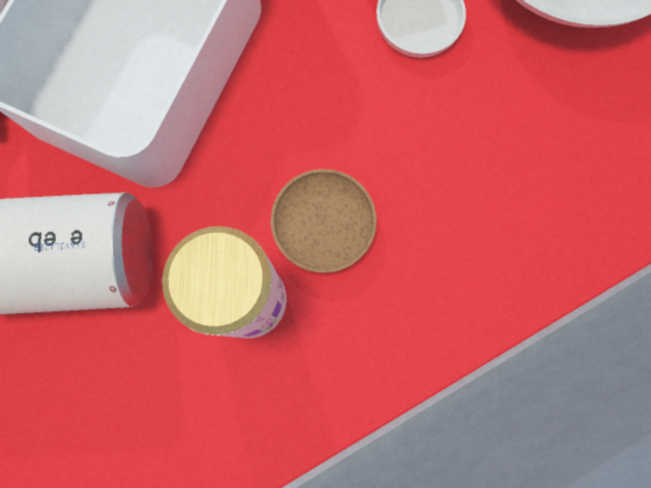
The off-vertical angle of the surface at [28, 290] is 45 degrees.
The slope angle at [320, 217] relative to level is 0 degrees.
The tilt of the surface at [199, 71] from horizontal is 90 degrees.
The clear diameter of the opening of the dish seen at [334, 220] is 7.0 cm.
